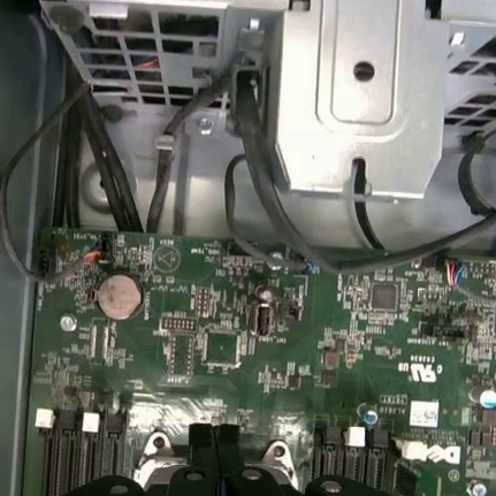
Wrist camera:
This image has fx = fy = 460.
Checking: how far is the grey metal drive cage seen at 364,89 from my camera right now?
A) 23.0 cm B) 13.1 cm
B)

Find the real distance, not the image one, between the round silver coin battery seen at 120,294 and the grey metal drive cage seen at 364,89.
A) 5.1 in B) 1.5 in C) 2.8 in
A)

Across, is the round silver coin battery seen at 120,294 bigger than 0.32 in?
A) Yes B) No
A)

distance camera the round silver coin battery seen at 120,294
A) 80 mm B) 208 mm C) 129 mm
B)

